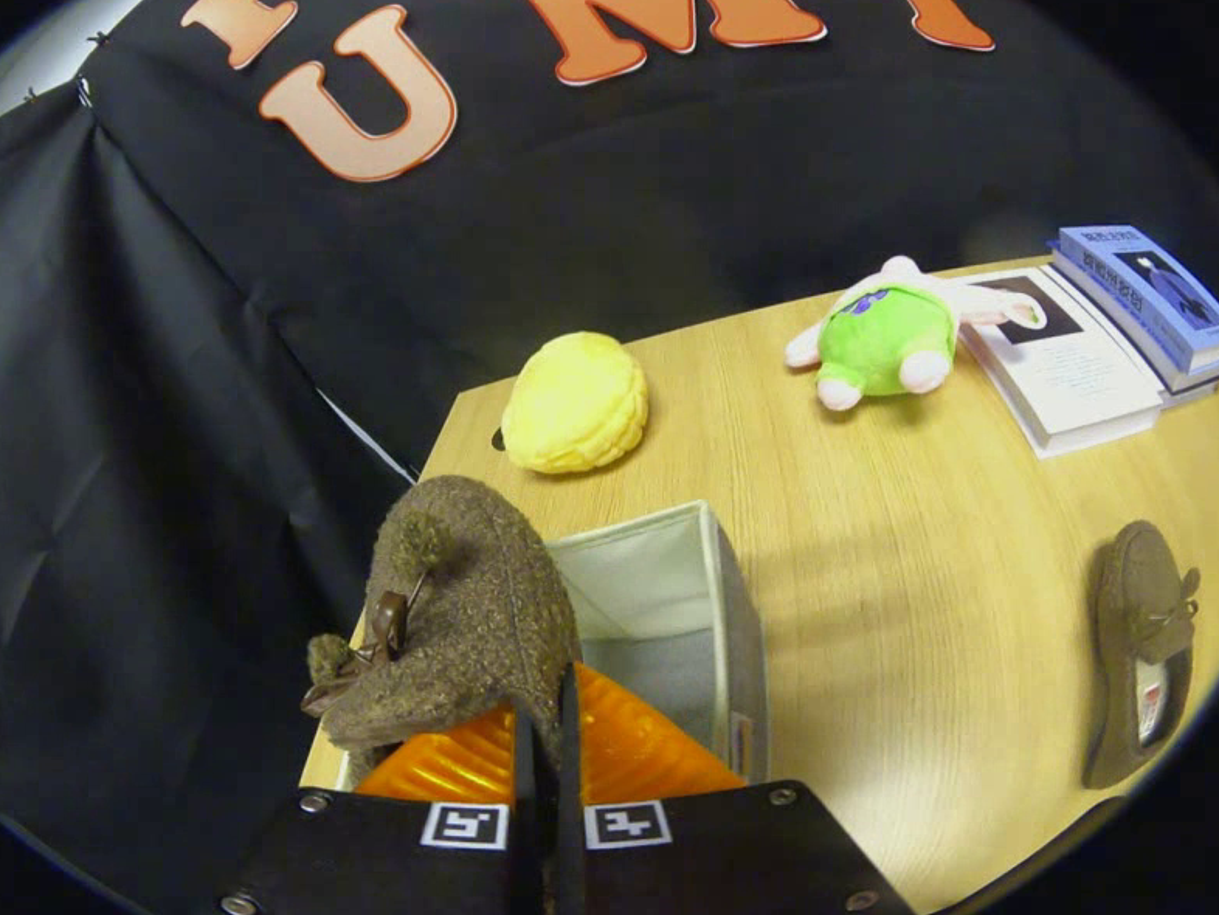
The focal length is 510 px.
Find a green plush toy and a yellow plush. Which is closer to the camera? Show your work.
Green plush toy: at (877, 346), depth: about 34.3 cm
Yellow plush: at (573, 419), depth: about 47.4 cm
Depths: 34.3 < 47.4
Answer: green plush toy
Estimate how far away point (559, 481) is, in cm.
55.2
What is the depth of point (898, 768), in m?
0.196
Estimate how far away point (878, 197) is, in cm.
47.1
